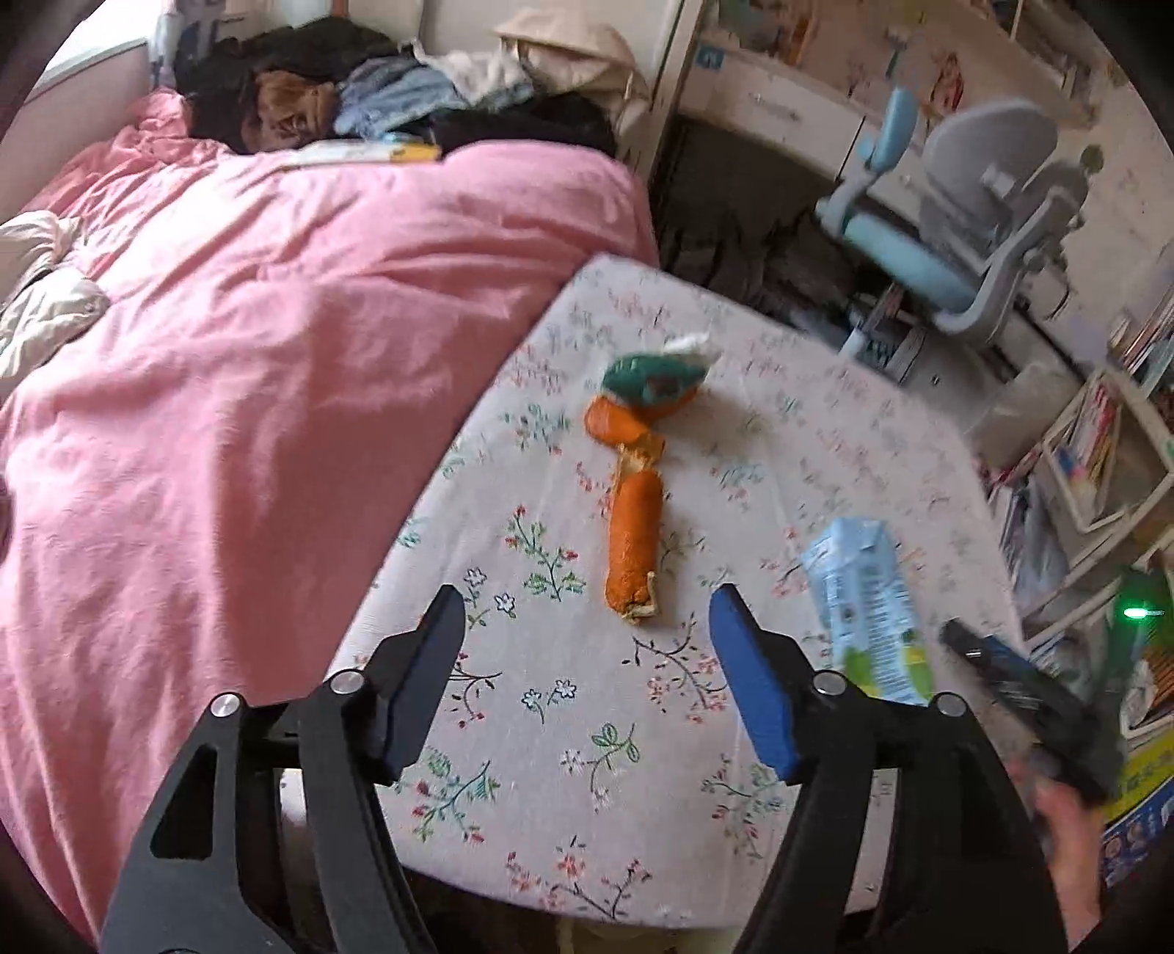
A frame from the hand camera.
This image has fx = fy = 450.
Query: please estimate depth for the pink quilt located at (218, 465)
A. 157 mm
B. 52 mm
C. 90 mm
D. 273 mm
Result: A
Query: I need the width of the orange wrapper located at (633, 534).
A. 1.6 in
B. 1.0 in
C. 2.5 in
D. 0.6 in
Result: B
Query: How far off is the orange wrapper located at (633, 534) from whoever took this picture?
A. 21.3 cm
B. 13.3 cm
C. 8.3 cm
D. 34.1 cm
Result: A
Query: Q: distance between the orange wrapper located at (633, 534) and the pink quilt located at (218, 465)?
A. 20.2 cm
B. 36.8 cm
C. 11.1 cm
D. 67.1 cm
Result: A
